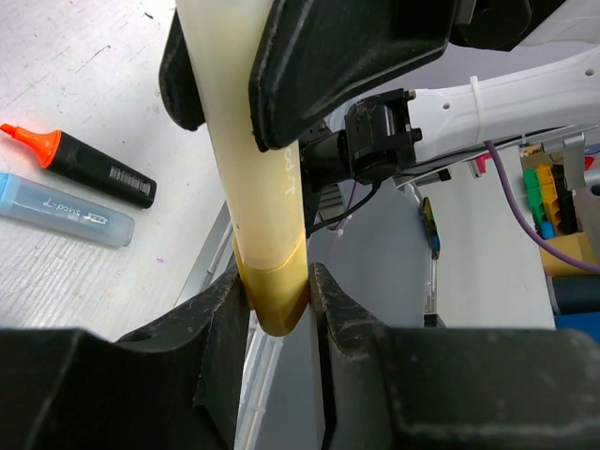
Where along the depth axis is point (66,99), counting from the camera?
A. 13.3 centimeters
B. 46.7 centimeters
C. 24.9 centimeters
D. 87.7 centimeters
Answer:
C
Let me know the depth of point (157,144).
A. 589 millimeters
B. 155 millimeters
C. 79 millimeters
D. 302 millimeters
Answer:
D
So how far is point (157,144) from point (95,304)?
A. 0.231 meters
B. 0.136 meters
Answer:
B
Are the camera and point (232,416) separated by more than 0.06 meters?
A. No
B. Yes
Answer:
B
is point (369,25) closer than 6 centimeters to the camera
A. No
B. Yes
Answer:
A
